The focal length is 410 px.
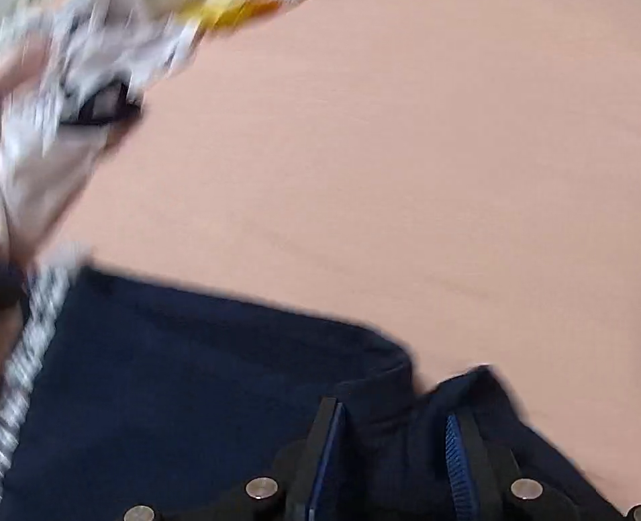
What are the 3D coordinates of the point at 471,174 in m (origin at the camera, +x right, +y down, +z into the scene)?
(0.078, -0.047, 0.204)

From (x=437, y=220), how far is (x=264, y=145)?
111 mm

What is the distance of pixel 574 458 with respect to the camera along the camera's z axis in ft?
0.397

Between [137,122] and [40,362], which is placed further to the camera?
[137,122]

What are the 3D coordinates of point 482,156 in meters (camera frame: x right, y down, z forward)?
(0.087, -0.059, 0.211)

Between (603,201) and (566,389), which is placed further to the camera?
(603,201)

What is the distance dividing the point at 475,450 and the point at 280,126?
0.701 feet

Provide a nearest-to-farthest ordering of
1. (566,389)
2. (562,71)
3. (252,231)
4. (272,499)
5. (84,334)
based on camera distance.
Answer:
(272,499) → (566,389) → (84,334) → (252,231) → (562,71)

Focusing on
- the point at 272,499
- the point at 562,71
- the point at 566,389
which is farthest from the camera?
the point at 562,71

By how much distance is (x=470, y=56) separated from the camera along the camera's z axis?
272 mm

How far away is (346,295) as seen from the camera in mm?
174

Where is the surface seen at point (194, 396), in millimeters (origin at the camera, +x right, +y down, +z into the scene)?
(-50, 51, 148)

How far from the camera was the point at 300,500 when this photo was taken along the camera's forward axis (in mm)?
68

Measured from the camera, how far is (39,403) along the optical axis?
146 mm

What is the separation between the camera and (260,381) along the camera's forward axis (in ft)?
0.484

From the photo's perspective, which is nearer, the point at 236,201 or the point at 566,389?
the point at 566,389

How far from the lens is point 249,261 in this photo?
191 mm

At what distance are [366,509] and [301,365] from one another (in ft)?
0.188

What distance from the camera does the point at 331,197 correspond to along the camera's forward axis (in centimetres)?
20.6

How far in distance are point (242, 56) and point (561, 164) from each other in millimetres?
254

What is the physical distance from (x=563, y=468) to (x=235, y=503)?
0.107m

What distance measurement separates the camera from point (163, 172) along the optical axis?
0.780 feet

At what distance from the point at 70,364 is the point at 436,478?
159mm
